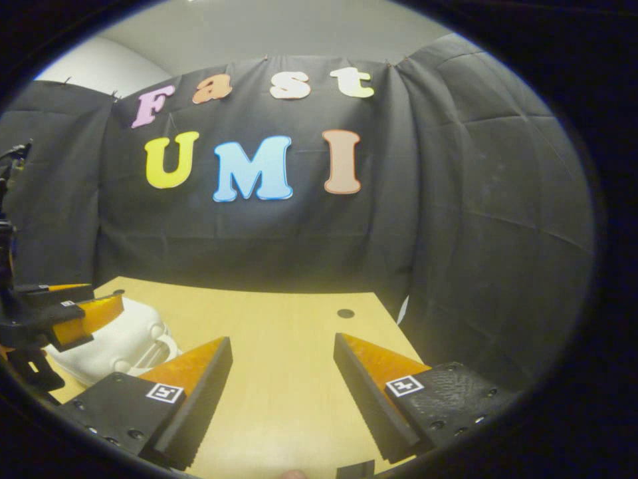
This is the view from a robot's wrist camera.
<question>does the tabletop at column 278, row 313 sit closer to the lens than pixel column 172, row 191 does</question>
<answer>yes</answer>
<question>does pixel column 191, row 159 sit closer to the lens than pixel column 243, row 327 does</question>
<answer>no</answer>
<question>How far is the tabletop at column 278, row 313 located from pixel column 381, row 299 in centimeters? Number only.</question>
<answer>48.6</answer>
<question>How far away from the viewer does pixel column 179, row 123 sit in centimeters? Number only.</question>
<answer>67.5</answer>
